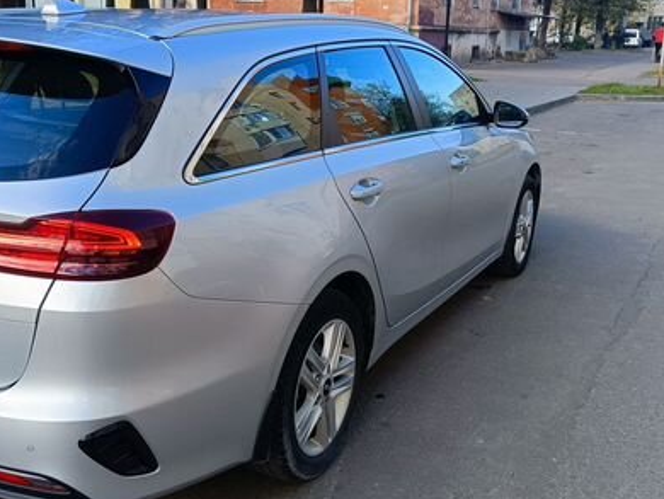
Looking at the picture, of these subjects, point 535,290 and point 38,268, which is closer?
point 38,268

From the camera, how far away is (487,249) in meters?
5.03

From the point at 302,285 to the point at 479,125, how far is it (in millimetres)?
2375

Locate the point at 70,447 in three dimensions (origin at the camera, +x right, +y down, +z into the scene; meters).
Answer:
(-0.70, 0.53, 2.24)

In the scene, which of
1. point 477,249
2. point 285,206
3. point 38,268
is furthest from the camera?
point 477,249

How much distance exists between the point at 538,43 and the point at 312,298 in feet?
162

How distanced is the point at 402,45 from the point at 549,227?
140 inches

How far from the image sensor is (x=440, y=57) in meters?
4.78

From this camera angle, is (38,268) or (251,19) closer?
(38,268)

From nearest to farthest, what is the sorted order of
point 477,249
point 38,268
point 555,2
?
point 38,268 < point 477,249 < point 555,2

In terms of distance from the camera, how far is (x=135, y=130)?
7.88 ft

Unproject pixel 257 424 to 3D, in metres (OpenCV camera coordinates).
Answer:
(-0.24, 0.58, 2.77)

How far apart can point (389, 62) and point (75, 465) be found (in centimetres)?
250

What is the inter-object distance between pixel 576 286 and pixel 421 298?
2.08 meters

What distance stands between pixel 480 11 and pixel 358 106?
116 ft

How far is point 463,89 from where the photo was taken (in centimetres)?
491

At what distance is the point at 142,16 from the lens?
3.14m

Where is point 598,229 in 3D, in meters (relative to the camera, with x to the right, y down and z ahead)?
(2.29, -0.18, 7.35)

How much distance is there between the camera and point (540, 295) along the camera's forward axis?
18.2 feet

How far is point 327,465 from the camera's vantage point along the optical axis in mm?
3289

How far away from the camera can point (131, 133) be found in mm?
2395

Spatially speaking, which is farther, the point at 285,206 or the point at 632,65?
the point at 632,65

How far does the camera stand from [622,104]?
63.5ft
